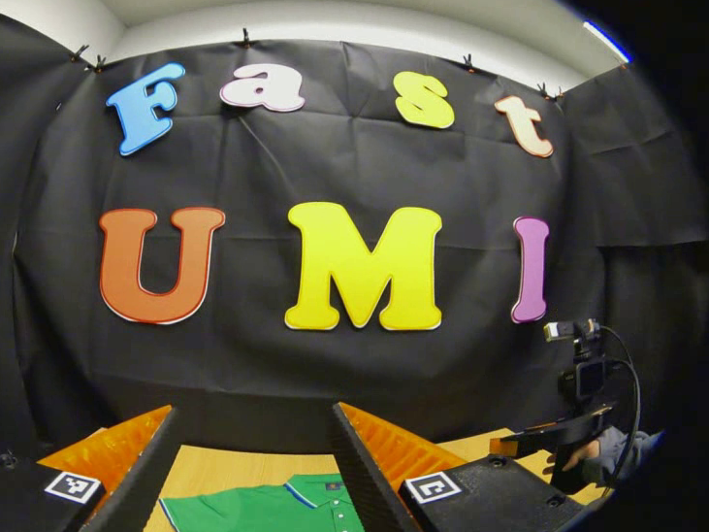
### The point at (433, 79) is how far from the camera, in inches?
Close to 31.5 inches.

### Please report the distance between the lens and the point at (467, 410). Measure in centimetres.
Depth: 65.0 centimetres.

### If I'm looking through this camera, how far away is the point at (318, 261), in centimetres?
Its depth is about 62.8 centimetres.

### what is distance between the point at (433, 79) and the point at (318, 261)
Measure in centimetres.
roughly 76.9 centimetres

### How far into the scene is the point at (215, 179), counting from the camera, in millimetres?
632 millimetres from the camera.

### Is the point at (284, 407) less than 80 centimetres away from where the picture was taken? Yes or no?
Yes.

